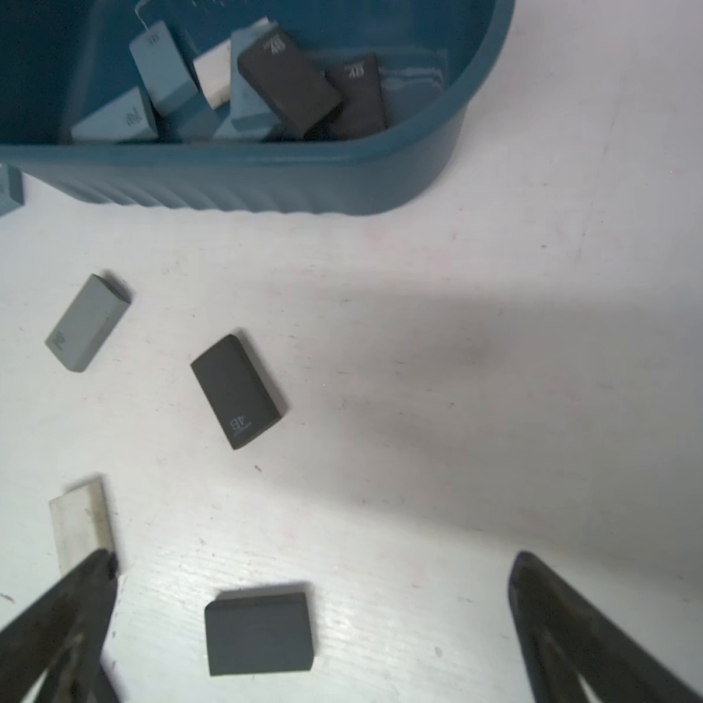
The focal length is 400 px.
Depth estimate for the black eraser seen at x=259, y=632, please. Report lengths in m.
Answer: 0.164 meters
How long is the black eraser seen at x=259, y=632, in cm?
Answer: 4.6 centimeters
